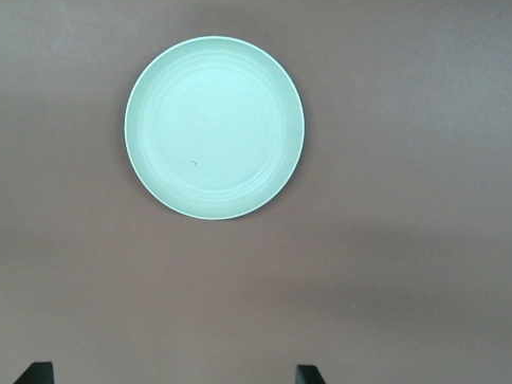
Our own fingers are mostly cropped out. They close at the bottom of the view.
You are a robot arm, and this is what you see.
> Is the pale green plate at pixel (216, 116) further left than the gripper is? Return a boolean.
false
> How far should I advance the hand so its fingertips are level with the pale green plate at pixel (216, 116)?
385 mm
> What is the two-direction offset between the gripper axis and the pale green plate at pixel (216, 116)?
28 mm to the right, 156 mm up
